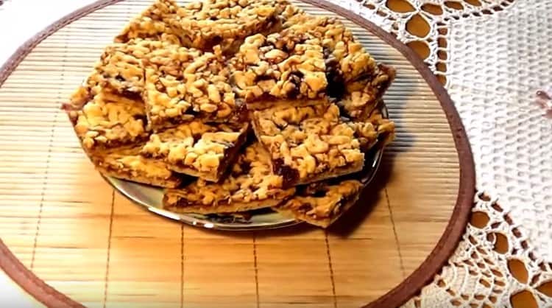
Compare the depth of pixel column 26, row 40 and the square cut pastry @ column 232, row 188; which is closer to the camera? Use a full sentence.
Comparing pixel column 26, row 40 and the square cut pastry @ column 232, row 188, the smaller distance from the camera belongs to the square cut pastry @ column 232, row 188.
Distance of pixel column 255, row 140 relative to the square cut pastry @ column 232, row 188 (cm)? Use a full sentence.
Pixel column 255, row 140 lies at a distance from the square cut pastry @ column 232, row 188 of about 4.1cm.
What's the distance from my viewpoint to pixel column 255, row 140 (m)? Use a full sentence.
The depth of pixel column 255, row 140 is 0.716m.
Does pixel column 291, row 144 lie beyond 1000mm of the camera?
No
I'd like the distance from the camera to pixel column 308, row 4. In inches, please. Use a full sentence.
The distance between the lens and pixel column 308, row 4 is 34.5in.
